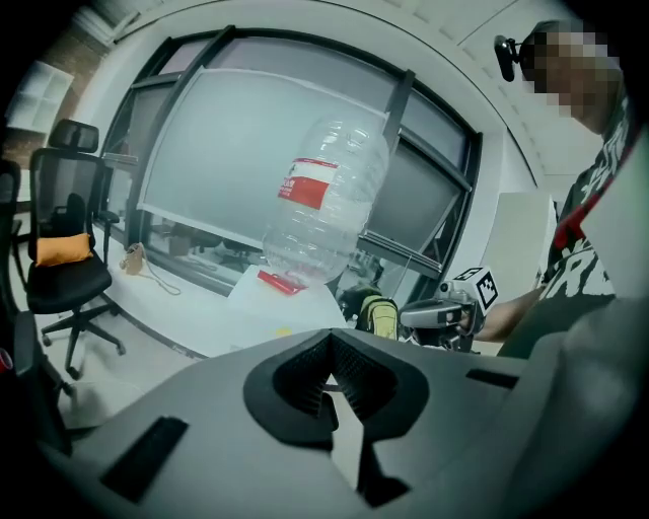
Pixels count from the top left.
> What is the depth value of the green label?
This photo doesn't show any green label.
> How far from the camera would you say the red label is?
About 300 mm from the camera.
